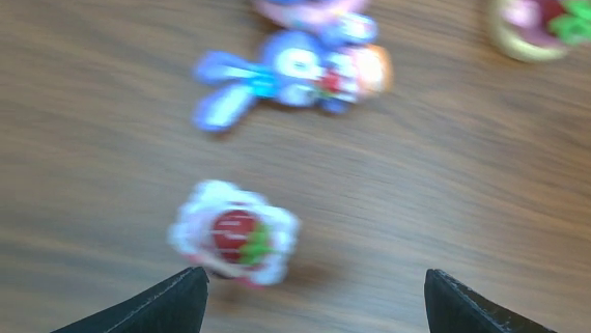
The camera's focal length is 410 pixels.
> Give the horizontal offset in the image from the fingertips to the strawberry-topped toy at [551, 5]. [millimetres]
right: 116 millimetres
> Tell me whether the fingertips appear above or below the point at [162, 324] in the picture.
above
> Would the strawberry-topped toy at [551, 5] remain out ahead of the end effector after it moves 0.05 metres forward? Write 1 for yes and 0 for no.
1
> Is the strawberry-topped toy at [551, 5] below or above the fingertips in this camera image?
above
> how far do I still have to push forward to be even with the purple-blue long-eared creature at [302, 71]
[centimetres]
around 9.8 centimetres
